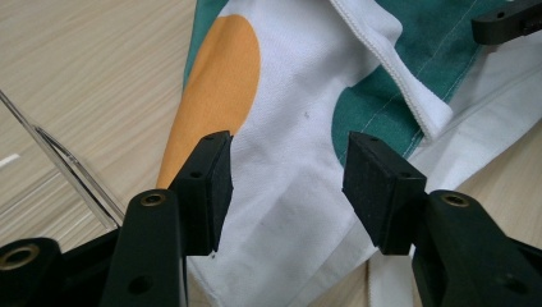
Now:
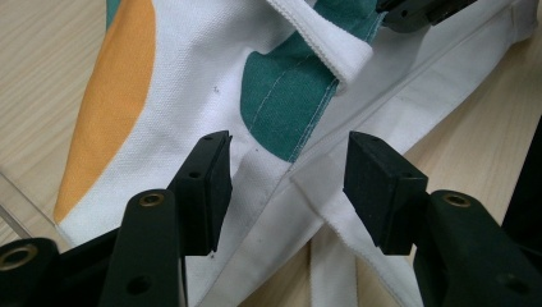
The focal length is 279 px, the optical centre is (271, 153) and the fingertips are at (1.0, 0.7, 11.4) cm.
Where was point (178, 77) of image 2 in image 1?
[277, 99]
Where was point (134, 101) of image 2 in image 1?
[237, 115]
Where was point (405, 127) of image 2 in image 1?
[463, 159]
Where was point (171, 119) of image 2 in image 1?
[266, 134]
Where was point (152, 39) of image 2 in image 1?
[257, 64]
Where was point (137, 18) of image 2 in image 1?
[241, 45]
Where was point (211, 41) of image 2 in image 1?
[308, 72]
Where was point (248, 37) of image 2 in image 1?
[339, 71]
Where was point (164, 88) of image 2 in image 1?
[265, 107]
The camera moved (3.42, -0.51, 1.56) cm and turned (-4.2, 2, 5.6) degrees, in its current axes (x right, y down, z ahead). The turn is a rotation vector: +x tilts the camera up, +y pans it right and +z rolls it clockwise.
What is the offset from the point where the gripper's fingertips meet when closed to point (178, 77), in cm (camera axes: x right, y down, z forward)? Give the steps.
Match in image 1: (277, 99)
Lens distortion: small
Without the rotation = (277, 99) rotated by (4.2, -2, -5.6) degrees = (261, 78)
Shift in x = 261 - 178 = 83 px
Pixels from centre = 261 - 271 = -10 px
Depth = (focal length * move right - pixels from centre * move ahead) / shift = (279 * 3.42 - (-10) * 1.56) / 83 = (954.18 - (-15.6)) / 83 = 969.78 / 83 = 11.7 cm
Right of the camera = (x - centre x) * depth / focal length = (178 - 271) * 11.7 / 279 = -3.9 cm
Down from the camera = (y - centre y) * depth / focal length = (77 - 153) * 11.7 / 279 = -3.2 cm
From the fingertips = (right, down, depth) - fingertips = (-3.9, -3.2, 11.7) - (1.0, 0.7, 11.4) = (-4.9, -3.9, 0.3) cm
Between the fingers? no
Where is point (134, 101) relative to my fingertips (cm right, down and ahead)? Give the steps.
Match in image 1: (237, 115)
Lens distortion: small
Without the rotation = (237, 115) rotated by (4.2, -2, -5.6) degrees = (222, 98)
Shift in x = 222 - 134 = 88 px
Pixels from centre = 222 - 271 = -49 px
Depth = (focal length * move right - pixels from centre * move ahead) / shift = (279 * 3.42 - (-49) * 1.56) / 88 = (954.18 - (-76.44)) / 88 = 1030.62 / 88 = 11.7 cm
Right of the camera = (x - centre x) * depth / focal length = (134 - 271) * 11.7 / 279 = -5.7 cm
Down from the camera = (y - centre y) * depth / focal length = (101 - 153) * 11.7 / 279 = -2.2 cm
From the fingertips = (right, down, depth) - fingertips = (-5.7, -2.2, 11.7) - (1.0, 0.7, 11.4) = (-6.7, -2.9, 0.3) cm
Between the fingers? no
